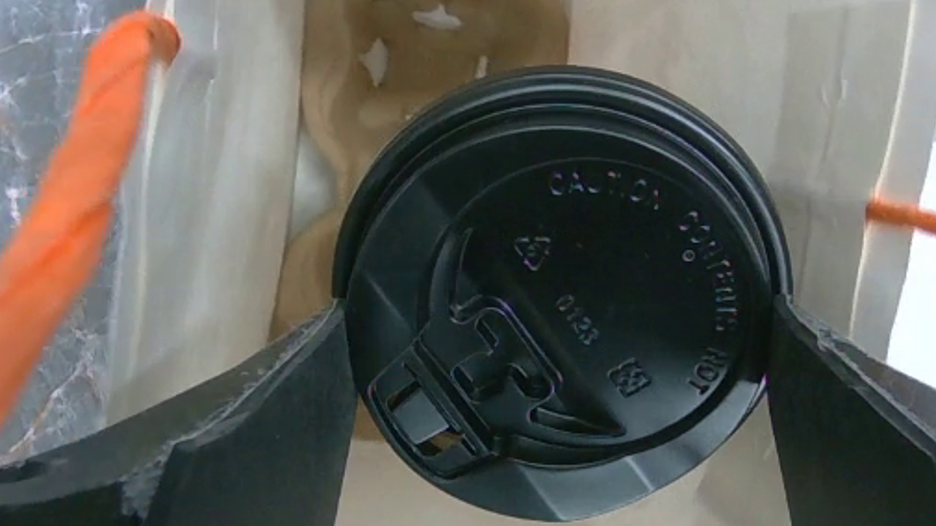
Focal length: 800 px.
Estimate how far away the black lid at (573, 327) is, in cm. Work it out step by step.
True size ≈ 8.3 cm
Opposite edges: (510, 74), (618, 505)
Apparent size = √((618 - 510)² + (505 - 74)²) = 444 px
Depth = focal length × true size / apparent size = 800 × 8.3 / 444 = 15.0 cm
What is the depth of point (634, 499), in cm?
15.2
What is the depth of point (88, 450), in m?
0.082
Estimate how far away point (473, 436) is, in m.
0.147
